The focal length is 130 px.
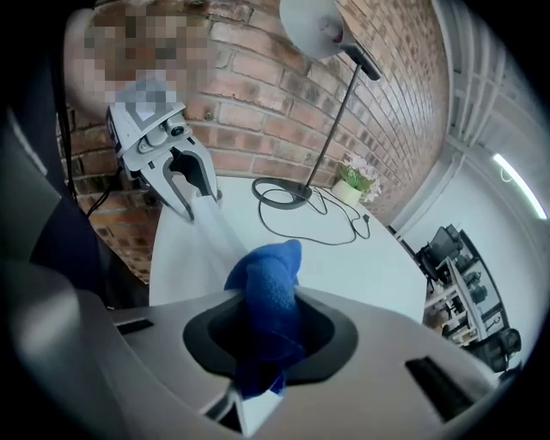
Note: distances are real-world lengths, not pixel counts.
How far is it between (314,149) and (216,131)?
0.317 m

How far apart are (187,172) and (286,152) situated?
0.974ft

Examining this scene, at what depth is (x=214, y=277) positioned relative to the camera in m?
0.153

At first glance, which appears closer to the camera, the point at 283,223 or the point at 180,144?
the point at 180,144

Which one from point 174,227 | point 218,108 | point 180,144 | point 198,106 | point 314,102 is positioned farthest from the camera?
point 314,102

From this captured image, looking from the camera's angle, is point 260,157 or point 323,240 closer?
point 323,240

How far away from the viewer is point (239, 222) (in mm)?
243

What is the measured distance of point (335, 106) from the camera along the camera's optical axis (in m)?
0.312

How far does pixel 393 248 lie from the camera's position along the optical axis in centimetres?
39.2

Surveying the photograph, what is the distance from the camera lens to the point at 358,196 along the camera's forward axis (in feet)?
1.636

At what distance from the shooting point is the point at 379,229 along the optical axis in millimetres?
465

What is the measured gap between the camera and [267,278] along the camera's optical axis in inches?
3.21

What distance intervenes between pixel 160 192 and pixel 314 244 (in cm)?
28.3

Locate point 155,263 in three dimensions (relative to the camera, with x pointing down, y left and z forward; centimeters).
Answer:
(5.9, 15.5, 13.1)

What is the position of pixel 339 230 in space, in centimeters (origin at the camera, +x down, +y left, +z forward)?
(3.4, -18.8, 34.3)

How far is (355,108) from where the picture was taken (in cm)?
33.5

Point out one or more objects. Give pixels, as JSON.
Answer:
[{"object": "blue cloth", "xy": [271, 293]}]

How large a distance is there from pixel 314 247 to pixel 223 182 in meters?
0.277
